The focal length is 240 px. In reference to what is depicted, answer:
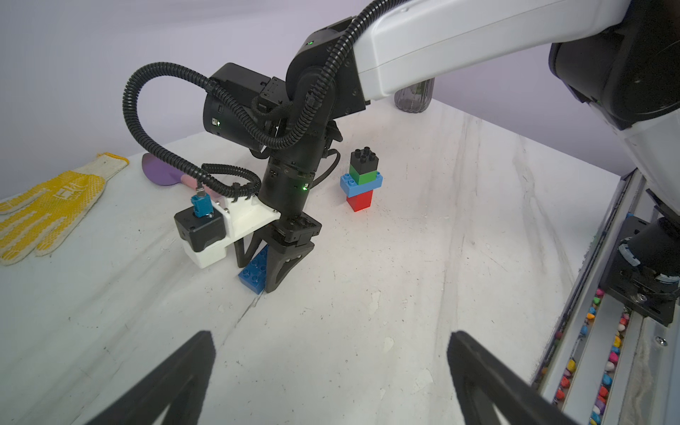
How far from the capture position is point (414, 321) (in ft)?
0.991

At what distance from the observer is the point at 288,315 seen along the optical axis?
30.0 cm

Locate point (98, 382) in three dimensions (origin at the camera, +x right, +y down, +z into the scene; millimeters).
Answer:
(-248, 170, 249)

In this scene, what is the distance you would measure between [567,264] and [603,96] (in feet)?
0.901

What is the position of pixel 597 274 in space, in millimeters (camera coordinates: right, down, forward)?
(394, 92, 358)

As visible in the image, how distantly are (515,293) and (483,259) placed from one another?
5.5 centimetres

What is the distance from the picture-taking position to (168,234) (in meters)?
0.375

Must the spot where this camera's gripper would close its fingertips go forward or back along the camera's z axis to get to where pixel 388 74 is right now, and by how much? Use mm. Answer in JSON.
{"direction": "forward", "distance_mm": 105}

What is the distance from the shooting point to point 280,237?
0.898 feet

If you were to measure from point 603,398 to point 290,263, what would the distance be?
0.372 meters

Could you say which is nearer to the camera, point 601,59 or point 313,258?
point 601,59

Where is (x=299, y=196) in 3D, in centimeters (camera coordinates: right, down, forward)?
(-4.0, -1.3, 26.2)

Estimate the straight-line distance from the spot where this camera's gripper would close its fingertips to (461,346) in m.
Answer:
0.047

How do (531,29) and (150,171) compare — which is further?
(150,171)

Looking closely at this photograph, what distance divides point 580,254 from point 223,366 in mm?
539

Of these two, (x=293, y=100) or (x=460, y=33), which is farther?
(x=293, y=100)

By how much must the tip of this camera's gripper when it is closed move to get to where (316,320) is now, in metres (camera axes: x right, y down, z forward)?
(-0.025, 0.080, 0.203)

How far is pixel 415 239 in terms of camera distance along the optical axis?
38.8cm

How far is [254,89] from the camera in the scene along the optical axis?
0.229m

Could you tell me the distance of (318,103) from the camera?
19.8 cm

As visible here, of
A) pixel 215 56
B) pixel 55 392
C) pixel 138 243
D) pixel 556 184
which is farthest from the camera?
pixel 215 56

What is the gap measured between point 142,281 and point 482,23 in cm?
45.6

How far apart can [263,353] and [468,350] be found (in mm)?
251

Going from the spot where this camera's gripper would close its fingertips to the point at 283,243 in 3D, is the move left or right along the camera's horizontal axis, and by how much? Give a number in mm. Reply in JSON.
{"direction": "left", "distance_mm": 59}

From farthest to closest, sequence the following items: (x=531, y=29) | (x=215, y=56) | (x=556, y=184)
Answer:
(x=215, y=56), (x=556, y=184), (x=531, y=29)

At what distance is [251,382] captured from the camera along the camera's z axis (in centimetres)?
25.4

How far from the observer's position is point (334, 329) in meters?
0.292
